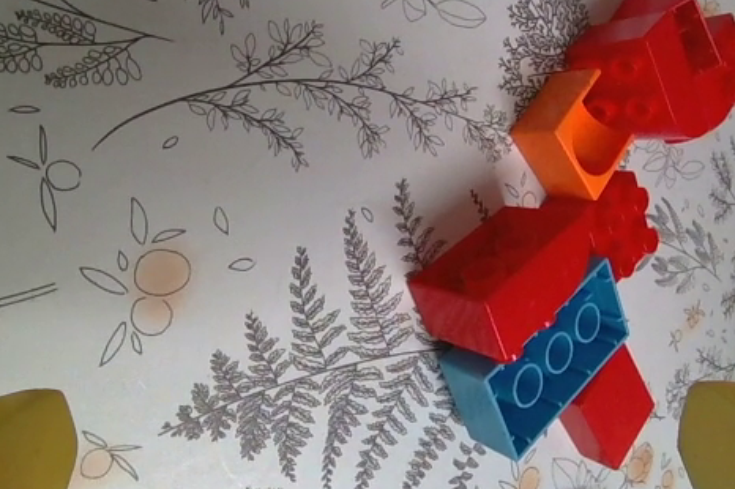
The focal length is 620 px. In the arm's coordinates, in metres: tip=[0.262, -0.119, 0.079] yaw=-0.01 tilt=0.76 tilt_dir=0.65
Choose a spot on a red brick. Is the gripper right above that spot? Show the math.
Red brick: pixel (510, 276)
Where the gripper would land: (210, 330)
Gap right in the picture: about 0.072 m
Gap up in the picture: about 0.009 m
Picture right, in the arm's axes = (cos(yaw), sin(yaw)) = (cos(-0.01), sin(-0.01)) = (1.000, -0.010)
Picture up, in the arm's axes = (-sin(yaw), cos(yaw)) = (0.010, 1.000)
Move = gap right * picture right + gap up * picture up = 0.072 * (1.000, -0.010) + 0.009 * (0.010, 1.000) = (0.072, 0.008) m
Goal = tip + move = (0.262, -0.119) + (0.072, 0.008) = (0.334, -0.111) m
Distance to move = sqrt(0.072^2 + 0.008^2) = 0.072 m
Lined up (within 0.02 m)? 0.072 >= 0.02, so no
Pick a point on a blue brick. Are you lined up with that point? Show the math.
Blue brick: pixel (549, 363)
Where the gripper would land: (210, 330)
Gap right in the picture: about 0.104 m
Gap up in the picture: about -0.024 m
Picture right, in the arm's axes = (cos(yaw), sin(yaw)) = (cos(-0.01), sin(-0.01)) = (1.000, -0.010)
Picture up, in the arm's axes = (-sin(yaw), cos(yaw)) = (0.010, 1.000)
Move = gap right * picture right + gap up * picture up = 0.104 * (1.000, -0.010) + (-0.024) * (0.010, 1.000) = (0.104, -0.025) m
Goal = tip + move = (0.262, -0.119) + (0.104, -0.025) = (0.366, -0.144) m
Distance to move = sqrt(0.104^2 + (-0.025)^2) = 0.107 m
Lined up (within 0.02 m)? 0.107 >= 0.02, so no
